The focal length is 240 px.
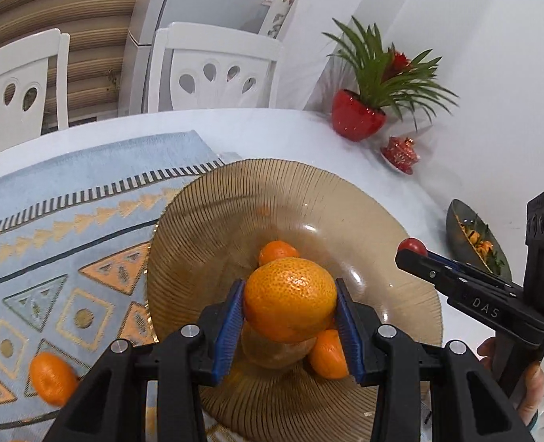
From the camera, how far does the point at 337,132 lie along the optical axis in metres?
0.63

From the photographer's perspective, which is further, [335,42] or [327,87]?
[327,87]

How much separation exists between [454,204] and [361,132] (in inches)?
12.30

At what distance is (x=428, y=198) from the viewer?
0.60 meters

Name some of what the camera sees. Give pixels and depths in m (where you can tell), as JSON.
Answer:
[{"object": "small mandarin", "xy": [277, 251], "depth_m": 0.226}, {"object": "patterned blue cloth", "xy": [69, 217]}, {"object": "ribbed amber glass bowl", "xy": [224, 217]}]

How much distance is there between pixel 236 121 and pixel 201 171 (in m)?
0.21

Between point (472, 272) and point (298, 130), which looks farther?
point (298, 130)

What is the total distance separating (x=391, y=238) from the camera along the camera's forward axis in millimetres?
263

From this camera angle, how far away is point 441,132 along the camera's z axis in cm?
54.1

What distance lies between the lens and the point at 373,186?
502 millimetres

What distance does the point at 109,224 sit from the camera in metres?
0.21

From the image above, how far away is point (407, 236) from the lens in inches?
9.96

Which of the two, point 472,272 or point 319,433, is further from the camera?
point 472,272

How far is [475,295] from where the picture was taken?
10.7 centimetres

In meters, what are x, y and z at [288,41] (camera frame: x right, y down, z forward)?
(0.041, -0.564, 0.619)

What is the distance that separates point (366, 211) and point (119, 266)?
0.888ft

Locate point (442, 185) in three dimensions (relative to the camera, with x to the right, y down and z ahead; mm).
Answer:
(498, -107, 587)

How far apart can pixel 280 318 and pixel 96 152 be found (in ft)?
1.12
